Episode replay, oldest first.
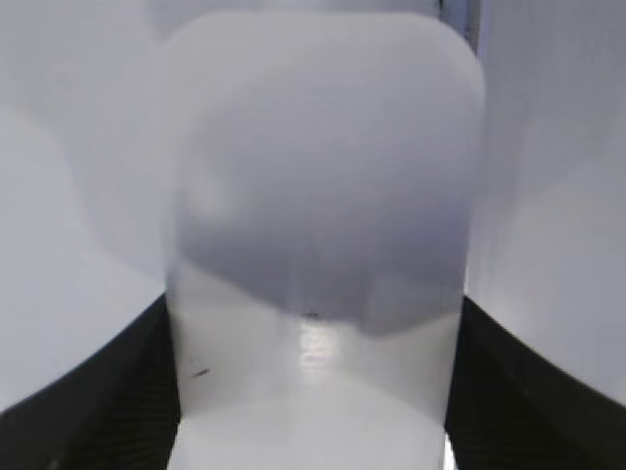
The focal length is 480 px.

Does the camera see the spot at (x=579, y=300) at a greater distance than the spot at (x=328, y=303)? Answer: Yes.
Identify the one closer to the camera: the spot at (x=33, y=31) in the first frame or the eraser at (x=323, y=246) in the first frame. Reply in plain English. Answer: Between the eraser at (x=323, y=246) in the first frame and the spot at (x=33, y=31) in the first frame, the nearer to the camera turns out to be the eraser at (x=323, y=246) in the first frame.
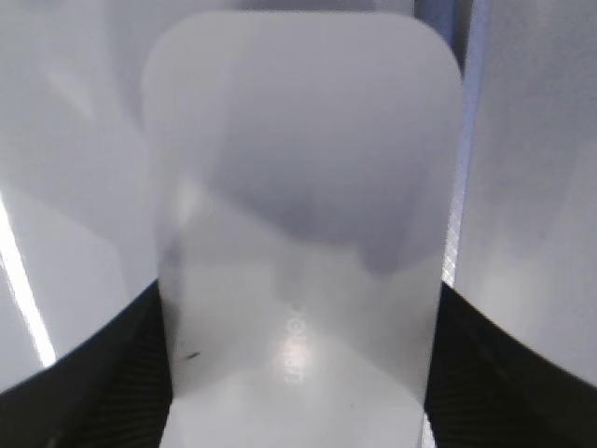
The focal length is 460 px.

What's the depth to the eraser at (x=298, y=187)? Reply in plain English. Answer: Relative to the camera, the eraser at (x=298, y=187) sits at a depth of 9.7 centimetres.
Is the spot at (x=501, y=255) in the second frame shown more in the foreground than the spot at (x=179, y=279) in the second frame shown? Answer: No.
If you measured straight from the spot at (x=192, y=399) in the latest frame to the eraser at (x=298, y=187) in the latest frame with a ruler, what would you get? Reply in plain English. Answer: The 3D distance between the spot at (x=192, y=399) in the latest frame and the eraser at (x=298, y=187) in the latest frame comes to 5.8 centimetres.
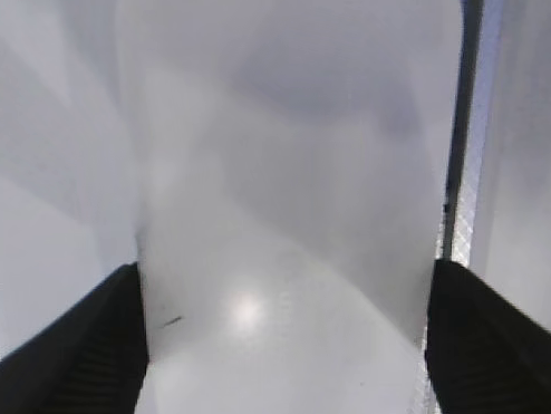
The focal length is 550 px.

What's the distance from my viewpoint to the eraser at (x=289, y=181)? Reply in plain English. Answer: The range from the camera to the eraser at (x=289, y=181) is 10.1 centimetres.
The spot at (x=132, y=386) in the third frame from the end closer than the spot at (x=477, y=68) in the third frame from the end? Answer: Yes.
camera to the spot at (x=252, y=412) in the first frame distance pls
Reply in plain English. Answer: From where the picture was taken, the spot at (x=252, y=412) in the first frame is about 11.2 centimetres away.
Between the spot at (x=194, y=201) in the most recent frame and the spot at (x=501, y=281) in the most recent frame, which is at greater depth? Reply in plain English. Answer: Looking at the spot at (x=194, y=201) in the most recent frame and the spot at (x=501, y=281) in the most recent frame, the one further back is the spot at (x=501, y=281) in the most recent frame.
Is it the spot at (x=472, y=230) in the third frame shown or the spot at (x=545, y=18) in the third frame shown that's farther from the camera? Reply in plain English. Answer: Of the spot at (x=472, y=230) in the third frame shown and the spot at (x=545, y=18) in the third frame shown, the camera is farther from the spot at (x=472, y=230) in the third frame shown.
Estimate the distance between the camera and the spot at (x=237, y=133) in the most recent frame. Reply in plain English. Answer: The depth at the spot at (x=237, y=133) in the most recent frame is 9.8 centimetres.
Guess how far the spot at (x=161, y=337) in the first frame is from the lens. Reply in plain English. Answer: The z-distance from the camera to the spot at (x=161, y=337) in the first frame is 9.4 centimetres.
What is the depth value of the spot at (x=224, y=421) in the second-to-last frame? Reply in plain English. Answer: The camera sees the spot at (x=224, y=421) in the second-to-last frame at a depth of 11.5 centimetres.
